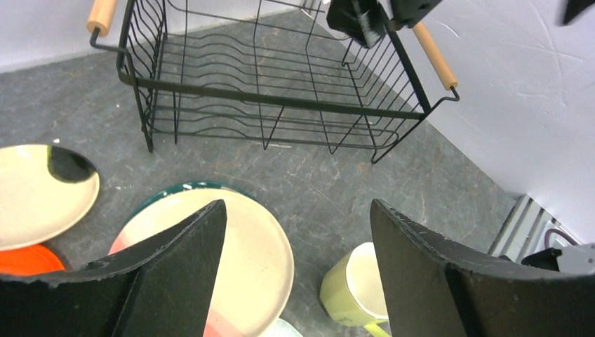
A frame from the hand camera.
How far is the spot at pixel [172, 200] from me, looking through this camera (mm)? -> That's 393 millimetres.
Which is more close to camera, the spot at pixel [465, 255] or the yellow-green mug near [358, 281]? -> The spot at pixel [465, 255] is closer.
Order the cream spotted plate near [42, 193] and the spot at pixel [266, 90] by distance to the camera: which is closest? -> Going with the cream spotted plate near [42, 193].
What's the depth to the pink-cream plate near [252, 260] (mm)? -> 375 millimetres.
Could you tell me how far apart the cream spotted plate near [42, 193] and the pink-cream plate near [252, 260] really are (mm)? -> Roughly 271 millimetres.
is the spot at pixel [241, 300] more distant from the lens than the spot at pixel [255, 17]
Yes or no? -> No.
